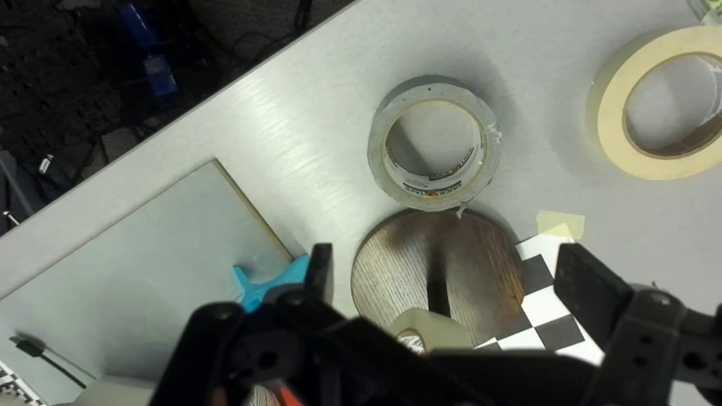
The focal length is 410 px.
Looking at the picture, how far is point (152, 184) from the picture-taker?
0.417 metres

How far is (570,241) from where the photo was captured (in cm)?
39.6

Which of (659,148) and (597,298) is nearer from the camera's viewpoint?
(597,298)

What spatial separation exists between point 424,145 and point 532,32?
123 mm

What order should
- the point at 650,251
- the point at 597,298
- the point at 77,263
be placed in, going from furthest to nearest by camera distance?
the point at 77,263
the point at 650,251
the point at 597,298

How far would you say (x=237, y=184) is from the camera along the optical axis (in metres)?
0.411

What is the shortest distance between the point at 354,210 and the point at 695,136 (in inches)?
11.70

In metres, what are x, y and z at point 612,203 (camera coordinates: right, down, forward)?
(0.228, -0.001, 0.378)

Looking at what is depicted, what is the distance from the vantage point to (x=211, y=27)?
1.103 metres

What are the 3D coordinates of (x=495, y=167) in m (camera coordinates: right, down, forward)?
(0.105, -0.029, 0.325)

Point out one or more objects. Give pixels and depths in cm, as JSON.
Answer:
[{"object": "tape", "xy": [437, 329], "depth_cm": 27.2}]

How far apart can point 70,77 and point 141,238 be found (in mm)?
455

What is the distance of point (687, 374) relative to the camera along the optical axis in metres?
0.113

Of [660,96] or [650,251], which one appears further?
[650,251]

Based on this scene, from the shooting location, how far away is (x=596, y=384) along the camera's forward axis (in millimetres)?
75

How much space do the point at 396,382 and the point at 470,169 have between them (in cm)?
28.6

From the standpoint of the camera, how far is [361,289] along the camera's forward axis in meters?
0.430

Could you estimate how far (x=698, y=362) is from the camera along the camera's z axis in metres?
0.112
